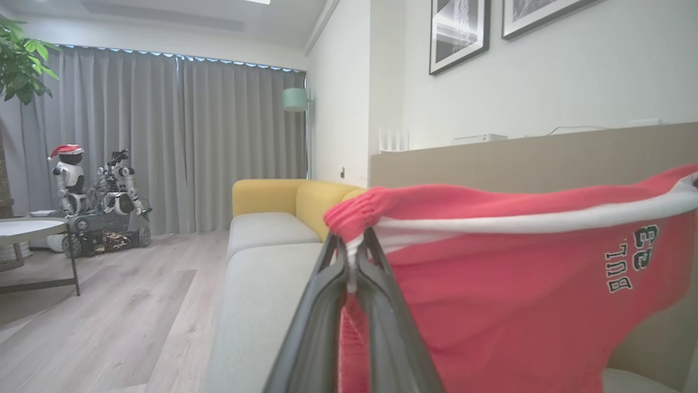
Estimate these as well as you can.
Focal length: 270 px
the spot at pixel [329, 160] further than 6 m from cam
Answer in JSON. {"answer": false}
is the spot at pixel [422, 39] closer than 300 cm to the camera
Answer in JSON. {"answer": true}
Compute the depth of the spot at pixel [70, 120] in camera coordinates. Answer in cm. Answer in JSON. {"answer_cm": 269.6}
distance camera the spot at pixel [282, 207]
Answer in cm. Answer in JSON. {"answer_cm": 276.2}
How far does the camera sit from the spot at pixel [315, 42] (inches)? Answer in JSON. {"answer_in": 124.2}
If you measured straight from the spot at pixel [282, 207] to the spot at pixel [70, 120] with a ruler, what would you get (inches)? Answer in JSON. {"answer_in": 97.7}
